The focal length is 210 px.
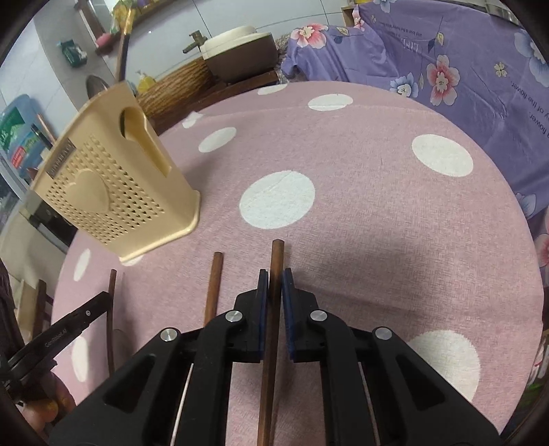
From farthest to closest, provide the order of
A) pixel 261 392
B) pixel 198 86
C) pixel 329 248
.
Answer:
1. pixel 198 86
2. pixel 329 248
3. pixel 261 392

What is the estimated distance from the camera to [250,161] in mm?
236

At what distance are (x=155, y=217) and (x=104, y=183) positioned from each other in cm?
6.0

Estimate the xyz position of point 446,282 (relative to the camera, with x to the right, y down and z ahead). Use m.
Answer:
(0.108, 0.038, 0.095)

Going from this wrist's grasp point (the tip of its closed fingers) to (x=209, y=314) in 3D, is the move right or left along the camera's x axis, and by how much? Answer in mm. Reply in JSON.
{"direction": "left", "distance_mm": 47}

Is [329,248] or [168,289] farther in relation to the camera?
[168,289]

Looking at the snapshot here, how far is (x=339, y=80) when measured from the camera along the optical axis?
513mm

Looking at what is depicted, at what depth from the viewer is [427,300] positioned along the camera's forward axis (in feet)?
0.313

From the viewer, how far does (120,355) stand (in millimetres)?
132

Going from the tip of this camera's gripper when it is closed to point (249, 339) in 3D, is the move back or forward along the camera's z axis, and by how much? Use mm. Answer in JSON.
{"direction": "back", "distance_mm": 60}

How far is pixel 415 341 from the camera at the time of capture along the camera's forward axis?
0.278 ft

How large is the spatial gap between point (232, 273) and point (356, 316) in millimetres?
94

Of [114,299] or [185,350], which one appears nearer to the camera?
[185,350]

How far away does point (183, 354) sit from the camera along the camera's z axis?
0.060 m

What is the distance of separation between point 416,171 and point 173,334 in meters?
0.203

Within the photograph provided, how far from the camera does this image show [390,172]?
161 millimetres

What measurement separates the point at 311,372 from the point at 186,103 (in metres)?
0.817

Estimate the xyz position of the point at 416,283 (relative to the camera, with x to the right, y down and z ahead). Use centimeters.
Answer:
(8.7, 3.8, 10.4)

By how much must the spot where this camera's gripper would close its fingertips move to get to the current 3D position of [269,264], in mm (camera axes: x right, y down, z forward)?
(-5, -6, 20)

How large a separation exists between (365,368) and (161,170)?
0.200 m

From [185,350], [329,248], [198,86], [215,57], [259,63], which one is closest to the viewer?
[185,350]

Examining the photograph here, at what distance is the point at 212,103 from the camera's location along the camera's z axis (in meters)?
0.597

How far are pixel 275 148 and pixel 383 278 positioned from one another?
185mm

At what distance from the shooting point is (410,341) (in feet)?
0.282

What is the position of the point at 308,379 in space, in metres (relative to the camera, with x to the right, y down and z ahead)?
(0.019, 0.089, 0.094)

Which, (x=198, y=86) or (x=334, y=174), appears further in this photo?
(x=198, y=86)

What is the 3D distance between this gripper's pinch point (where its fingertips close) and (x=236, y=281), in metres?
0.036
